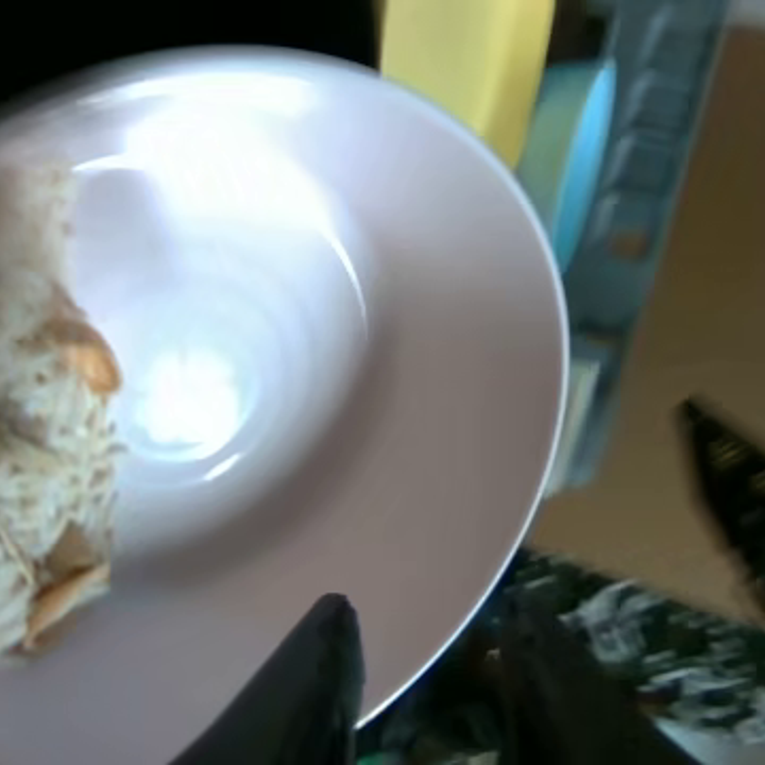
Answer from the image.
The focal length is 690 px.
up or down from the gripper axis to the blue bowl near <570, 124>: up
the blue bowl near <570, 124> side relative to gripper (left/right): right
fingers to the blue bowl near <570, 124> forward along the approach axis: 28 centimeters
